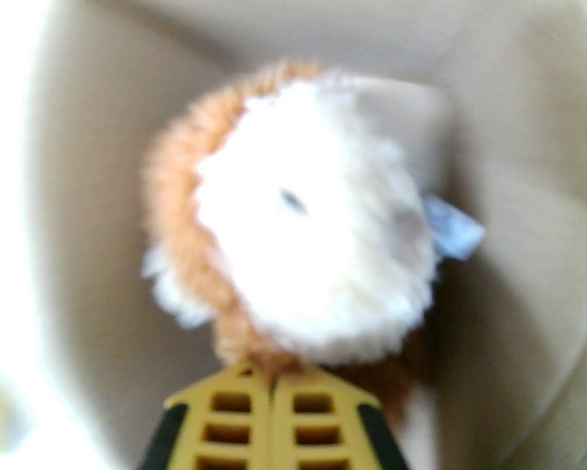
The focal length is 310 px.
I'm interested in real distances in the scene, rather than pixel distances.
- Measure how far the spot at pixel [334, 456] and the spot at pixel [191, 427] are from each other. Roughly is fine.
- ~35 millimetres
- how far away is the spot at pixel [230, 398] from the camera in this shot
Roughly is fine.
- ~77 millimetres
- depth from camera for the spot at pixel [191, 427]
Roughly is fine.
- ~60 millimetres
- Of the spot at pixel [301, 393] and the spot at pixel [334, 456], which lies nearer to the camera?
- the spot at pixel [334, 456]
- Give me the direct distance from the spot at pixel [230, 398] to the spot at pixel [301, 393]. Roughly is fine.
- ~21 millimetres
